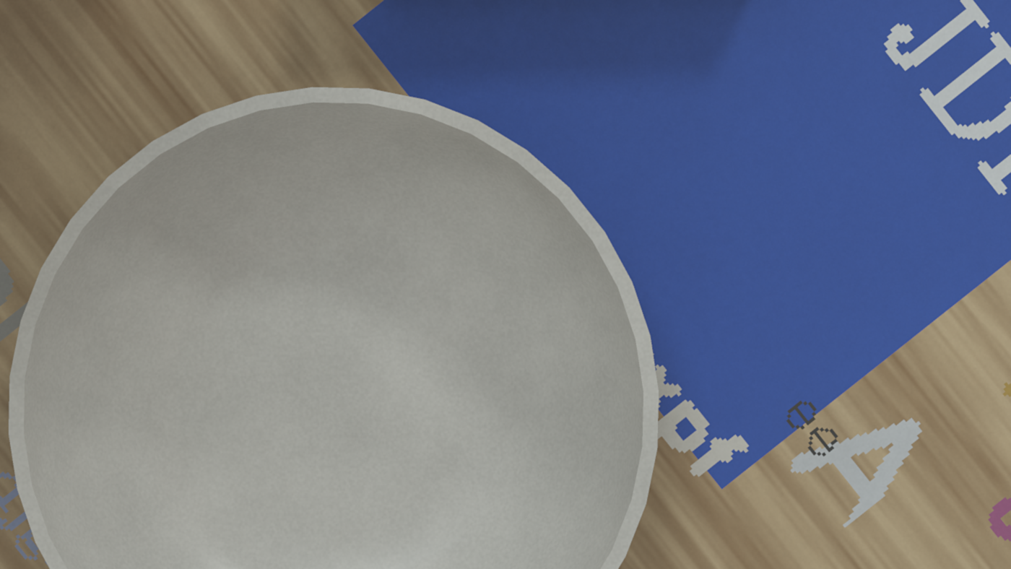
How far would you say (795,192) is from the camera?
2.814 feet

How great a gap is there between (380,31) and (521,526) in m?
0.106

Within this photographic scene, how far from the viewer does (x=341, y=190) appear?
0.848 meters

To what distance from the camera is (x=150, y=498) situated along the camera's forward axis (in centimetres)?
85.1

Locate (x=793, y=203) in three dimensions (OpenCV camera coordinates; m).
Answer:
(0.060, -0.017, 0.858)

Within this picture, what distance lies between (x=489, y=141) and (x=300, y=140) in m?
0.041

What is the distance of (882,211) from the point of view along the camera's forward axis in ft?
2.814

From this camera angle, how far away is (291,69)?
0.857 m

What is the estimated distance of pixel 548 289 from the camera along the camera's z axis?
0.845m

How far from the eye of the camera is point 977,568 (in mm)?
860

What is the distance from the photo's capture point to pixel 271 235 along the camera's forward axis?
852 millimetres

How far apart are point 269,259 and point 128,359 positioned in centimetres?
3.6

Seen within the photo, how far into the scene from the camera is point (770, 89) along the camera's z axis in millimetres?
857

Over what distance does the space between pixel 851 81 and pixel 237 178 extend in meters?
0.128

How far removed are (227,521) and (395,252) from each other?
65mm

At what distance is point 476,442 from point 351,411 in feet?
0.087

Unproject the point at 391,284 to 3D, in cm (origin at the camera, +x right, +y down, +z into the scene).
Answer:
(-2.4, 0.0, 85.4)

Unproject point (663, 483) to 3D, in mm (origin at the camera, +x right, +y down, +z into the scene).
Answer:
(33, 41, 859)
